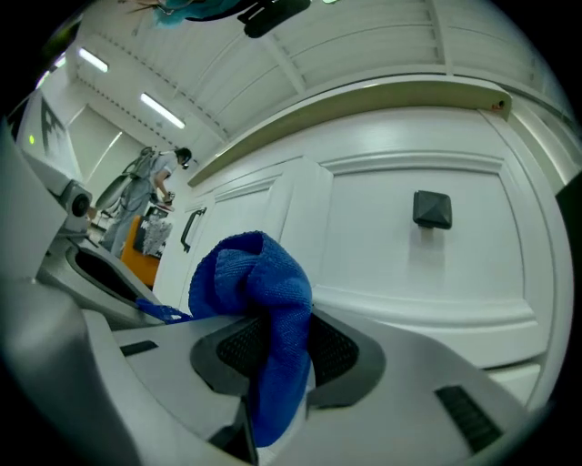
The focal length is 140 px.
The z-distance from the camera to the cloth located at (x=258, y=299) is 78 mm.
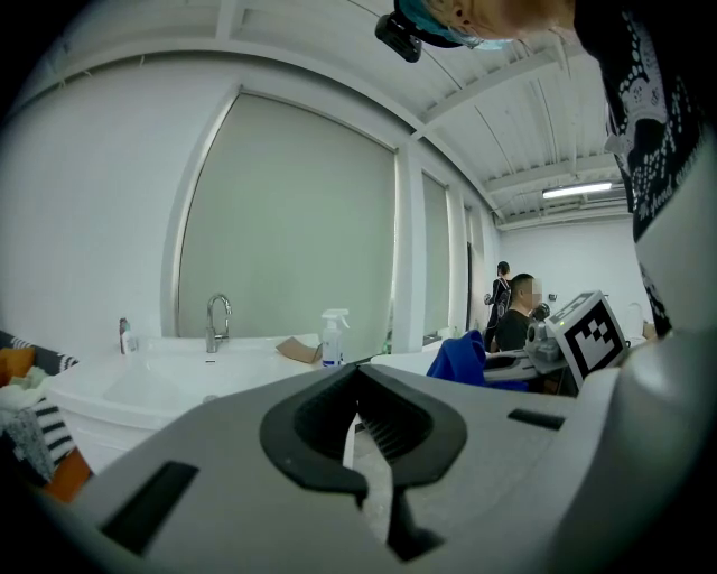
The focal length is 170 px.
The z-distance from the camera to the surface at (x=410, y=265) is 1496 mm.
